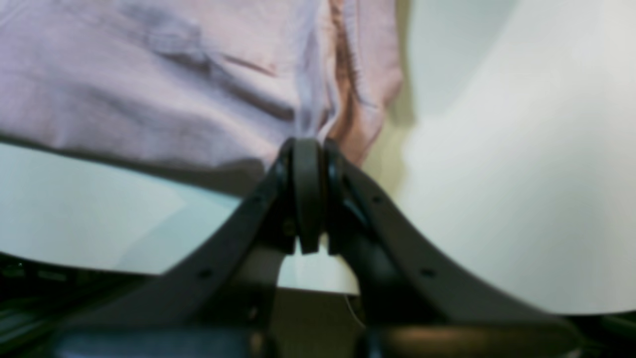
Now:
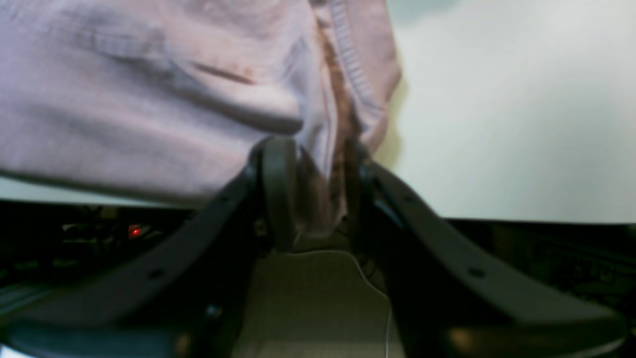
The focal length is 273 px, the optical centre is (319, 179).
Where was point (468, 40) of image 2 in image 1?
[465, 140]
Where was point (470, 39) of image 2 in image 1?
[468, 138]
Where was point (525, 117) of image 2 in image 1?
[515, 212]
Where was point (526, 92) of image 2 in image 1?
[516, 189]
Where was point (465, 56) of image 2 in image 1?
[462, 154]
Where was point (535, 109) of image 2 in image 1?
[523, 205]
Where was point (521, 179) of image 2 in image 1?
[509, 270]
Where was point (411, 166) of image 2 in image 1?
hidden
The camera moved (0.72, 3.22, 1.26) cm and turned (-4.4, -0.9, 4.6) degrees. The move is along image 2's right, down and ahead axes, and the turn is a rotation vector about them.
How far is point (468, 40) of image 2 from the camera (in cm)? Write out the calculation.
In image 1: (465, 140)
Lens distortion: small
Without the rotation = (465, 140) rotated by (4.4, 0.9, -4.6) degrees = (468, 106)
Disparity in y = 106 - 40 = 66 px
Pixels from centre = 106 - 179 = -73 px
Depth = (focal length · move down - pixels from centre · move ahead) / disparity = (273 · 3.22 - (-73) · 1.26) / 66 = (879.06 - (-91.98)) / 66 = 971.04 / 66 = 14.7 cm
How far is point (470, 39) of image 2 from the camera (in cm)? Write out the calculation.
In image 1: (468, 138)
Lens distortion: small
Without the rotation = (468, 138) rotated by (4.4, 0.9, -4.6) degrees = (471, 103)
Disparity in y = 103 - 39 = 64 px
Pixels from centre = 103 - 179 = -76 px
Depth = (focal length · move down - pixels from centre · move ahead) / disparity = (273 · 3.22 - (-76) · 1.26) / 64 = (879.06 - (-95.76)) / 64 = 974.82 / 64 = 15.2 cm
